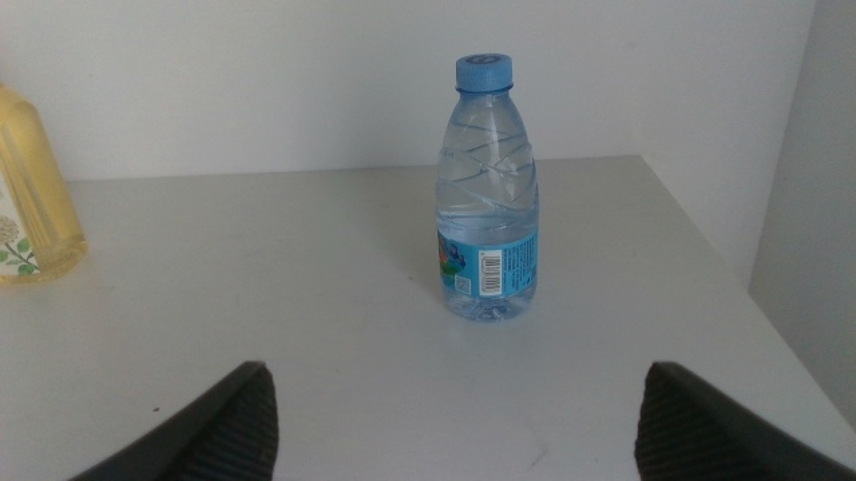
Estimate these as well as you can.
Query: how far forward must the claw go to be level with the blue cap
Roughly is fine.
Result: Approx. 0.23 m.
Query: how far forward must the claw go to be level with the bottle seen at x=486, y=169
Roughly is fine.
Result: Approx. 0.24 m.
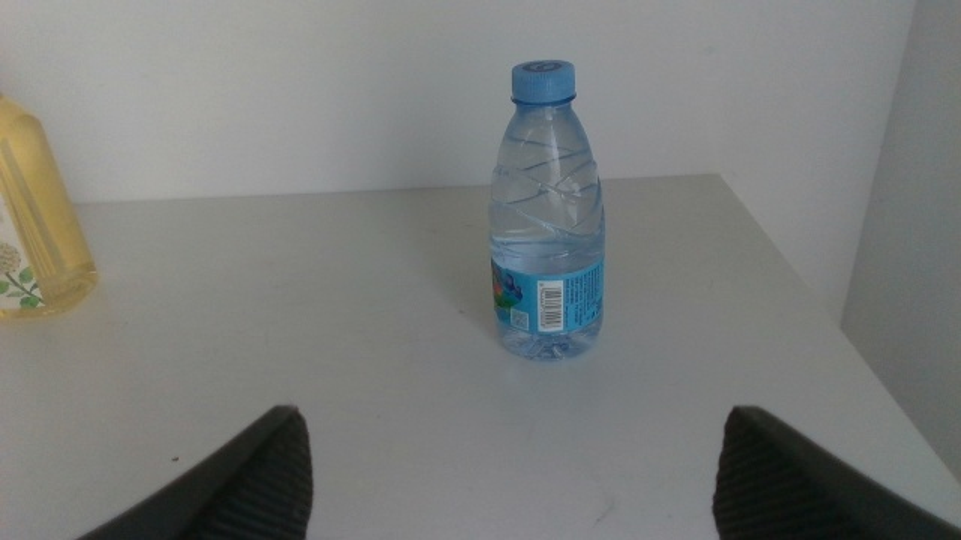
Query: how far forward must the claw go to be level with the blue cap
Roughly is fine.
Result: Approx. 0.23 m.
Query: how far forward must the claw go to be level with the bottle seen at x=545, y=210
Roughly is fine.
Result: Approx. 0.24 m.
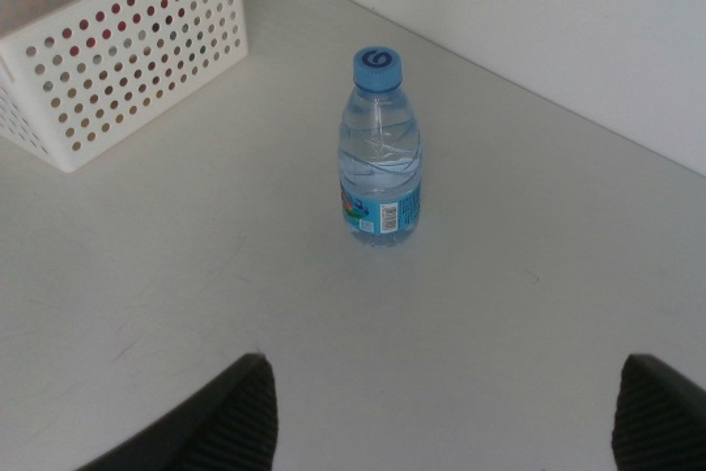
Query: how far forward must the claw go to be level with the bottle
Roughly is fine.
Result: Approx. 0.30 m.
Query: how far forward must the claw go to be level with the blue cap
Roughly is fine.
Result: Approx. 0.30 m.
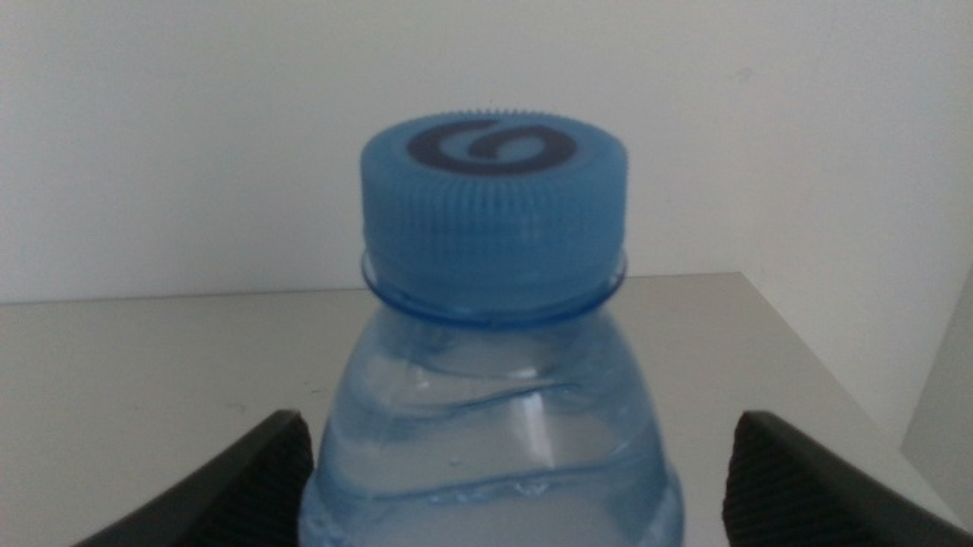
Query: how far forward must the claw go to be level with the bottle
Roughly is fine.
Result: Approx. 0.13 m.
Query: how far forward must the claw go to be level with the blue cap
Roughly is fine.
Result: Approx. 0.24 m.
